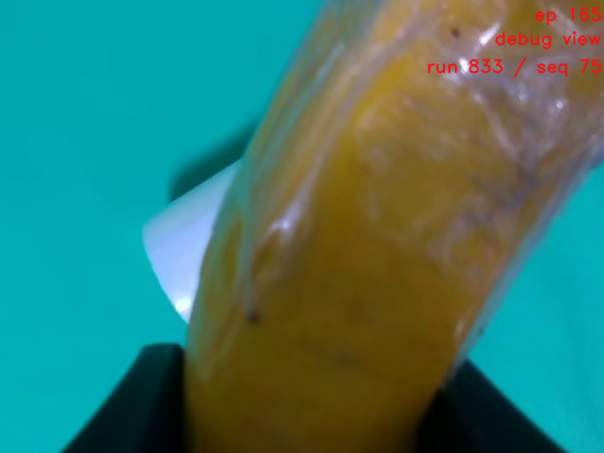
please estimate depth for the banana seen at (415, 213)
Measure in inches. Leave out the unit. 3.5
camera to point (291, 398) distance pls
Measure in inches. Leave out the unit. 3.7
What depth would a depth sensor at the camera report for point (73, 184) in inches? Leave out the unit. 11.2
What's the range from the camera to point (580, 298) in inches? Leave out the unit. 11.9
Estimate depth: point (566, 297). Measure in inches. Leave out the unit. 11.8
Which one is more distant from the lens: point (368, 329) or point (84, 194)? point (84, 194)
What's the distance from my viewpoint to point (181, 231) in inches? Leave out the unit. 9.8
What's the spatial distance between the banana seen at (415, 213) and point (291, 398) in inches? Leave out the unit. 1.0
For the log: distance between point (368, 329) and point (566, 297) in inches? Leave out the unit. 8.9
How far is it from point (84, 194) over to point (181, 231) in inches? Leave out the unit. 2.2
